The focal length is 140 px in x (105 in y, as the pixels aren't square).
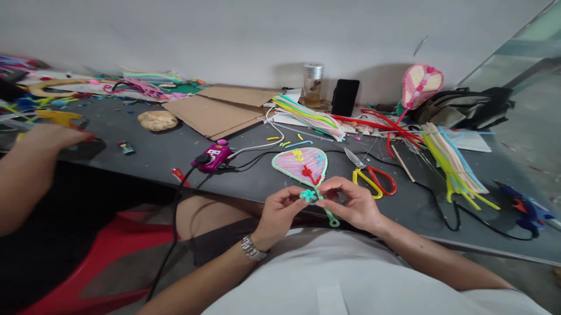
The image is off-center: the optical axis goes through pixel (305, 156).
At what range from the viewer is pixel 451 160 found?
39.2 cm

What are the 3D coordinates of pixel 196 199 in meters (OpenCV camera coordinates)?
(-0.288, 0.151, 0.377)

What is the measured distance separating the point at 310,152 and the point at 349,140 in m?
0.151

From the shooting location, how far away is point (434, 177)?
0.393 m

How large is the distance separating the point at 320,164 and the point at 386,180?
0.179m

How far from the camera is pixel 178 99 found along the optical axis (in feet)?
1.894

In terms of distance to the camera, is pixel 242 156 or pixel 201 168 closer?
pixel 201 168

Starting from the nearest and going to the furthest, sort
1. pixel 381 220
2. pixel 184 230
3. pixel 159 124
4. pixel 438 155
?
pixel 381 220
pixel 184 230
pixel 438 155
pixel 159 124

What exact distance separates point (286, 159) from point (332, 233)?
0.844ft

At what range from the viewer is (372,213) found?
22.0 centimetres

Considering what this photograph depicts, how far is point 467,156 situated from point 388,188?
1.055 feet

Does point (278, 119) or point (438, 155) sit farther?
point (278, 119)

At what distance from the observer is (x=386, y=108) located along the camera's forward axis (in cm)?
54.8

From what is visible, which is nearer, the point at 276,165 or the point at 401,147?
the point at 276,165

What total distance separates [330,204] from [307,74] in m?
0.542

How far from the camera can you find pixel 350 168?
401mm

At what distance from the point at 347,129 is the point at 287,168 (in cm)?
29.0

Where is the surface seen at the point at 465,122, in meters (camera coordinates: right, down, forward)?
(0.565, -0.160, 0.504)

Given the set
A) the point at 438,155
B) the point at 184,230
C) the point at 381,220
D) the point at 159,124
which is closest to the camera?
the point at 381,220

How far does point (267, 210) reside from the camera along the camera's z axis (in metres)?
0.247

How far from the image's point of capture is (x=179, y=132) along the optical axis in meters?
0.492

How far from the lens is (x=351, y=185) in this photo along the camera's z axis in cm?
22.6

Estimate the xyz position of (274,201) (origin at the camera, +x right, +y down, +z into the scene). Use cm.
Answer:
(-5.5, 10.6, 25.7)
